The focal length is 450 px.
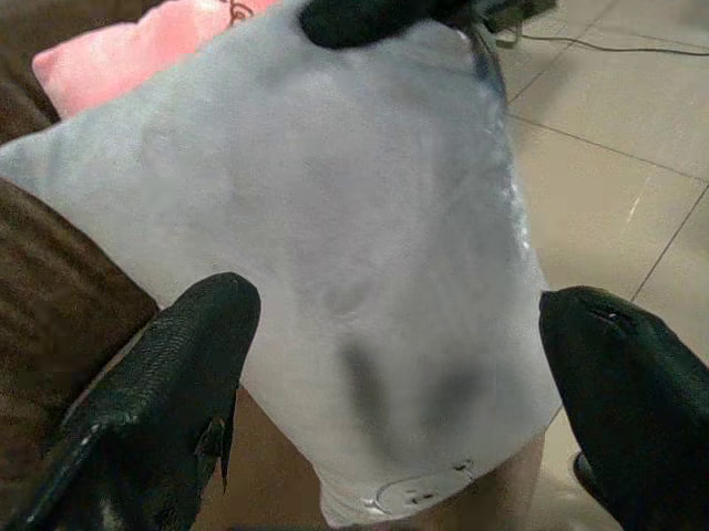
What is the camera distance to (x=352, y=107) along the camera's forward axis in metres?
0.214

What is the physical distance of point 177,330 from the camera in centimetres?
7.2

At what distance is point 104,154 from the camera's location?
0.222m

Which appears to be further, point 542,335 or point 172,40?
point 172,40

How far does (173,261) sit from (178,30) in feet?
0.866

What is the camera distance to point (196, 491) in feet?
0.236

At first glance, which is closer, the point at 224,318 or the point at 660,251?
the point at 224,318

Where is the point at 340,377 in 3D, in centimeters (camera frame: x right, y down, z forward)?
(-1.3, 6.8, 27.5)

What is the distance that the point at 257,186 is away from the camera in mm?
222

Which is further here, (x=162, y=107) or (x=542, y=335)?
(x=162, y=107)

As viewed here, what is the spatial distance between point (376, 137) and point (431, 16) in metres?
0.063

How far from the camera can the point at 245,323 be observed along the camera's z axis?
3.65 inches

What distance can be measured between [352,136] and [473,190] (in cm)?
7.1

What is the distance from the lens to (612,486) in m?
0.076

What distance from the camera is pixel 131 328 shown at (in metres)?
0.566

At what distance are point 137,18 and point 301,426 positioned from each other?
0.464 metres

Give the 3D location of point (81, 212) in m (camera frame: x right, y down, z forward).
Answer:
(-0.147, -0.027, 0.236)

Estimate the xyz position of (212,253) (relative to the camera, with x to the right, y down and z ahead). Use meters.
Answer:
(-0.078, -0.006, 0.235)

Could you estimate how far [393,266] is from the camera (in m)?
0.242

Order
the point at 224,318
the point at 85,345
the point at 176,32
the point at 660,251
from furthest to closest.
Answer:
the point at 660,251
the point at 85,345
the point at 176,32
the point at 224,318

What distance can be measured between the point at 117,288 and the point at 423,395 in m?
0.413

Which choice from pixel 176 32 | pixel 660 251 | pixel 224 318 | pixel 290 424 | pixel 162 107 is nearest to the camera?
pixel 224 318
